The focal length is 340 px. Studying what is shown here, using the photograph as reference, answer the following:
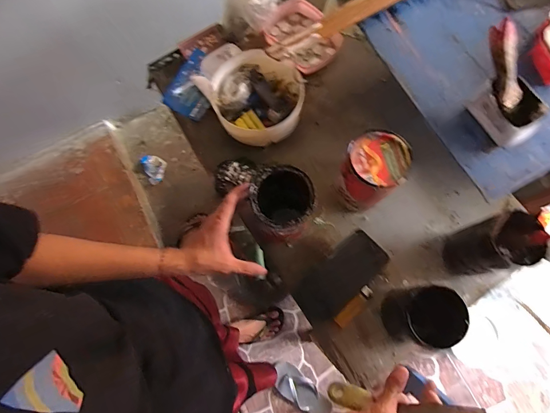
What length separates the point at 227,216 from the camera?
496 mm

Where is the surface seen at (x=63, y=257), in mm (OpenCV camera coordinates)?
(-262, 63, 417)

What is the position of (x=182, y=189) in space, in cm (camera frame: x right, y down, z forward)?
(-43.3, -8.0, 157.2)

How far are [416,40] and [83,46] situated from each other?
1348mm

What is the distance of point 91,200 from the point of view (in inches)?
56.94

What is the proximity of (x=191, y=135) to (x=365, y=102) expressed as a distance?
383 millimetres

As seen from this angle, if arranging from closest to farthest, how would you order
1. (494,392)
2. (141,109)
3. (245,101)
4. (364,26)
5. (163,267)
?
1. (163,267)
2. (364,26)
3. (245,101)
4. (494,392)
5. (141,109)

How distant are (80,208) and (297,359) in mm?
1097

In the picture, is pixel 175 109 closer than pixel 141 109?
Yes

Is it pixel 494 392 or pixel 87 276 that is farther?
pixel 494 392

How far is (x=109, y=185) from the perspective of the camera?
1459 mm

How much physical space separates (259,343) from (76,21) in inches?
57.46

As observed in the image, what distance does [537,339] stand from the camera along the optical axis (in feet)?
4.475

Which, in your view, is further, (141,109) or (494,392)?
(141,109)

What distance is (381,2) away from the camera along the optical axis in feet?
1.857

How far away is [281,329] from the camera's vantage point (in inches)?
52.40

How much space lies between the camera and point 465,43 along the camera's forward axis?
605 mm

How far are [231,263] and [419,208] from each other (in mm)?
380

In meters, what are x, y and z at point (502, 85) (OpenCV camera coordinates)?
(0.324, -0.172, 0.478)

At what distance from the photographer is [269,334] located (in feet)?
4.339

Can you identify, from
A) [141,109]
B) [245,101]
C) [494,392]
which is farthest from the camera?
[141,109]

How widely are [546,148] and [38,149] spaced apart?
69.52 inches

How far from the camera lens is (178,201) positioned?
1577mm
